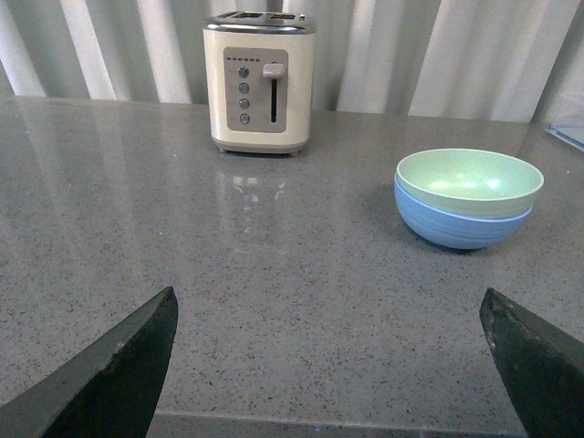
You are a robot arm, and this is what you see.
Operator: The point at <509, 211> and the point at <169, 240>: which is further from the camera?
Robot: the point at <169, 240>
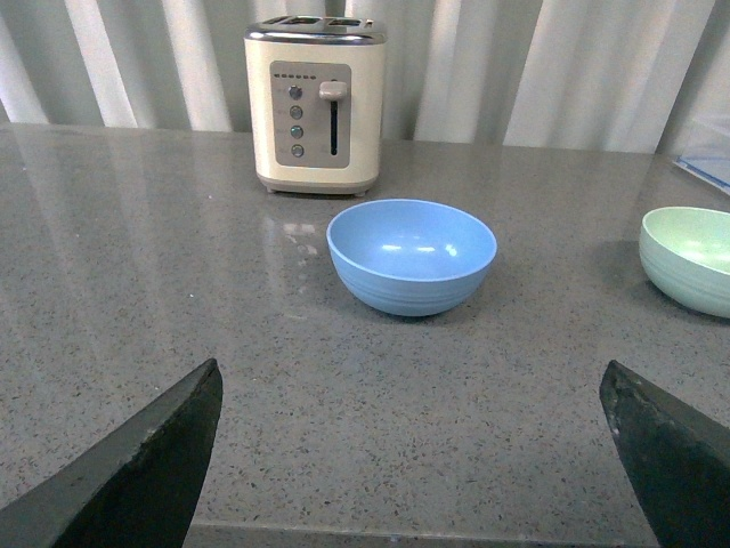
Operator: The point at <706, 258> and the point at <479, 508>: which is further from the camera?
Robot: the point at <706, 258>
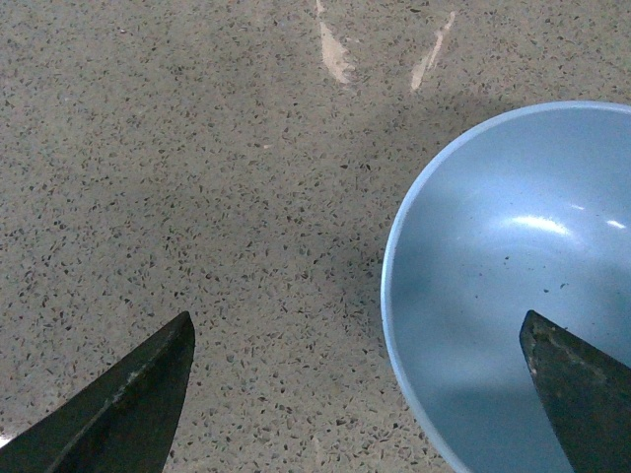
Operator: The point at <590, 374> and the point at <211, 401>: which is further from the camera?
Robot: the point at <211, 401>
